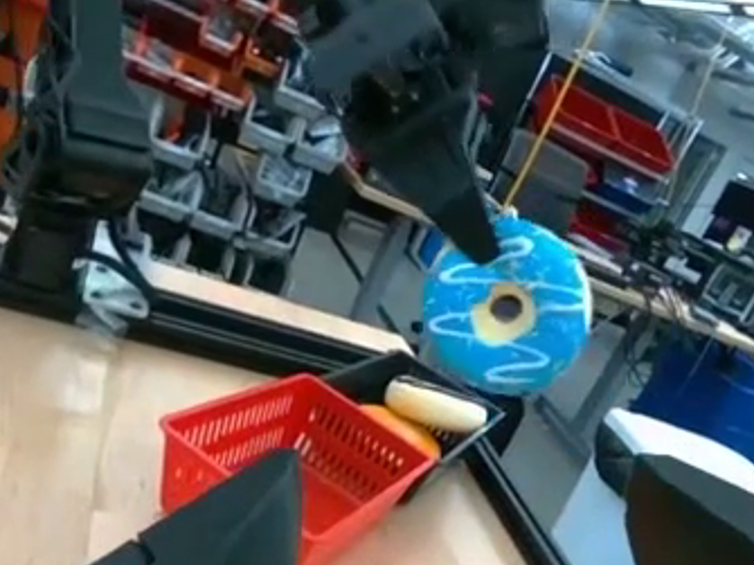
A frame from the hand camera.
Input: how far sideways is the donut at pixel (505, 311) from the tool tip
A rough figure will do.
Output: Right: 0.04 m.
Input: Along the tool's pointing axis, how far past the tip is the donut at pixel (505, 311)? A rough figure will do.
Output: 0.24 m.
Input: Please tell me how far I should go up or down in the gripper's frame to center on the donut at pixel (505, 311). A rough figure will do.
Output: Down: 0.05 m.
